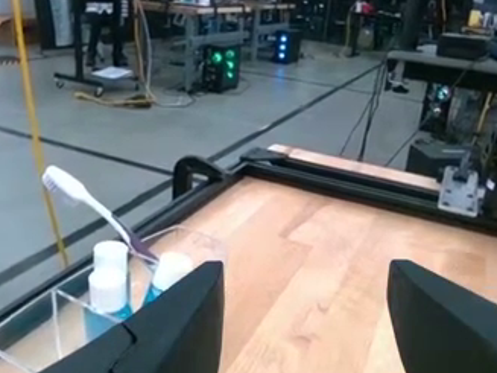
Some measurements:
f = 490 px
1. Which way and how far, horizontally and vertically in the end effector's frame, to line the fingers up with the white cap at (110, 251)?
left by 0.112 m; down by 0.099 m
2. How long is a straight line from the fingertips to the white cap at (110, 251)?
0.253 m
